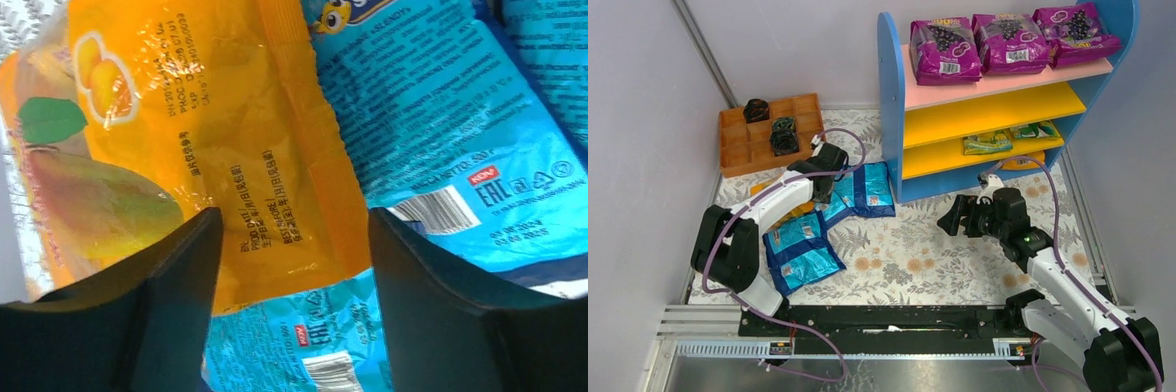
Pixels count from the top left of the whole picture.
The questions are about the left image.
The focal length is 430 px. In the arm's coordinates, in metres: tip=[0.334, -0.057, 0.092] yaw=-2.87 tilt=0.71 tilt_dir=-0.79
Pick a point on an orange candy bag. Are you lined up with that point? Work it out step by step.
Orange candy bag: pixel (178, 111)
Where the gripper would land, going straight down: (298, 210)
Error right in the picture ≈ -0.034 m
Error up in the picture ≈ 0.034 m
Picture right, in the arm's axes = (cos(yaw), sin(yaw)) = (cos(-2.87), sin(-2.87)) = (-0.963, -0.268)
Picture up, in the arm's axes = (-sin(yaw), cos(yaw)) = (0.268, -0.963)
Move = error right × picture right + error up × picture up = -0.034 × (-0.963, -0.268) + 0.034 × (0.268, -0.963) = (0.042, -0.024) m
New position = tip + move = (0.334, -0.057) + (0.042, -0.024) = (0.376, -0.081) m
Length of the move = √(0.042² + (-0.024)²) = 0.048 m
Lined up (within 0.02 m)? 0.048 ≥ 0.02, so no
